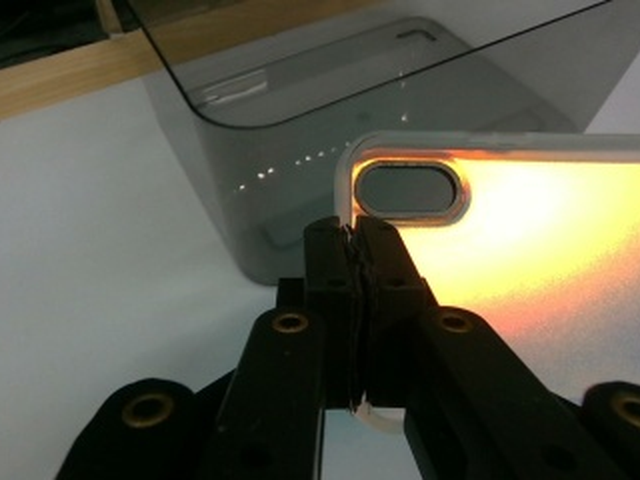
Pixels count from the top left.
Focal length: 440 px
Quick one: pixel (87,119) or pixel (455,49), which is farther out from the camera? -> Out of pixel (455,49) and pixel (87,119), the one further from the camera is pixel (455,49).
Quick one: pixel (421,219) or pixel (613,47), which is farther out from the camera? -> Out of pixel (613,47) and pixel (421,219), the one further from the camera is pixel (613,47).
Quick one: pixel (337,387) or pixel (415,93), which is farther out from the camera? -> Out of pixel (415,93) and pixel (337,387), the one further from the camera is pixel (415,93).
Work out how far pixel (221,275) is from the camera's viewpoint. -> Measured from the camera, pixel (221,275) is 21.2cm away.
Distance between pixel (415,93) and pixel (455,49) please -> Taking depth into account, pixel (415,93) and pixel (455,49) are 20.4cm apart.
Could you tell me how far apart pixel (221,275) and pixel (613,47) really are? -> A string stretched from pixel (221,275) to pixel (613,47) would measure 20.9cm.
